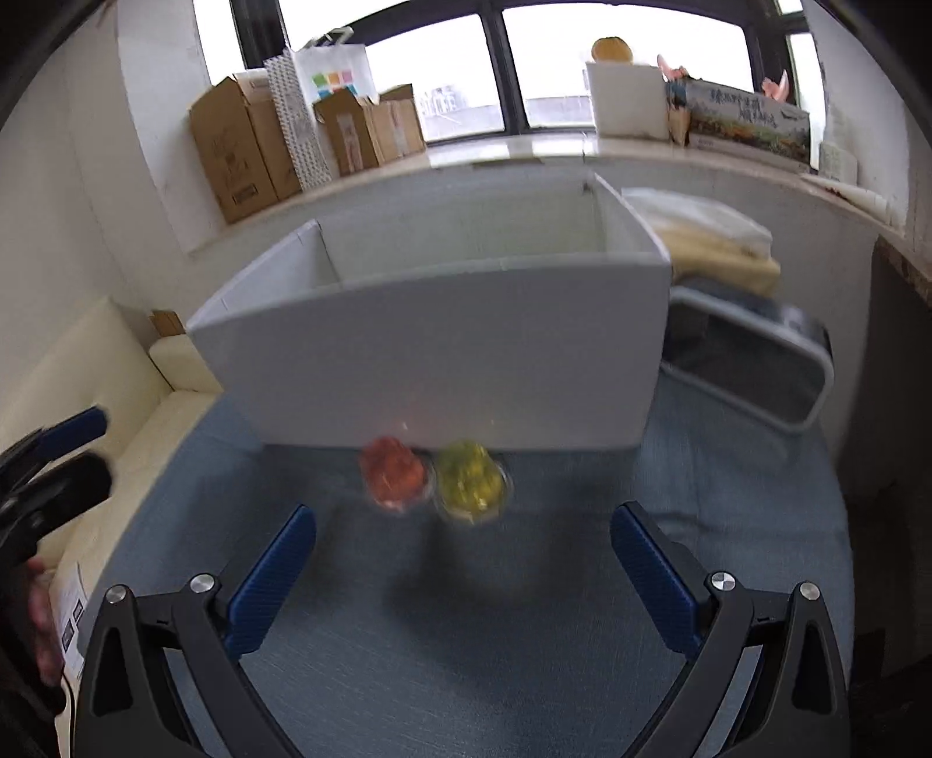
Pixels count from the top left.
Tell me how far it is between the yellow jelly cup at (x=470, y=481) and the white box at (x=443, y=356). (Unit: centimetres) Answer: Roughly 6.4 centimetres.
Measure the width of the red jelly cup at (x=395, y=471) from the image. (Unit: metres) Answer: Roughly 0.044 metres.
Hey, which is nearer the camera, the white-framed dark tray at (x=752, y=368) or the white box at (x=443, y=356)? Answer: The white box.
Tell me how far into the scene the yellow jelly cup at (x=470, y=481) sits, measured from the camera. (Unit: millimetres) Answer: Roughly 179 millimetres.
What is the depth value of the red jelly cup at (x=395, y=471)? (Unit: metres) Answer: Roughly 0.195 metres.
